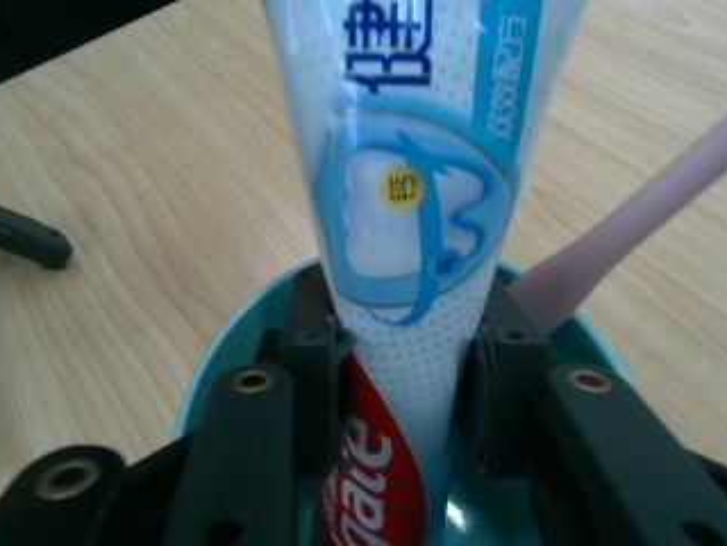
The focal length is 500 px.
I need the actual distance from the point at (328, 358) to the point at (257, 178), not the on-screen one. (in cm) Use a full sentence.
Between the point at (328, 358) and the point at (257, 178), the distance is 21.7 cm.

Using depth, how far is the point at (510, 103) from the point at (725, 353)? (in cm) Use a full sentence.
The point at (510, 103) and the point at (725, 353) sit about 19.4 cm from each other.

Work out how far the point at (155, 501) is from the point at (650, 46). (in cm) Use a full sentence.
Between the point at (155, 501) and the point at (650, 46), the distance is 35.3 cm.

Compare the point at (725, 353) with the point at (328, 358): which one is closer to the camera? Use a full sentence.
Between the point at (725, 353) and the point at (328, 358), the one more in the foreground is the point at (328, 358).

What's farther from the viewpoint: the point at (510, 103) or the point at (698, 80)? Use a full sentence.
Of the point at (510, 103) and the point at (698, 80), the more remote from the camera is the point at (698, 80).

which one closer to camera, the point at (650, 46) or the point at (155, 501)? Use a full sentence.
Comparing the point at (650, 46) with the point at (155, 501), the nearer to the camera is the point at (155, 501).

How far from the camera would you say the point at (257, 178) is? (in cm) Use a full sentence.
The point at (257, 178) is at a depth of 27.0 cm.

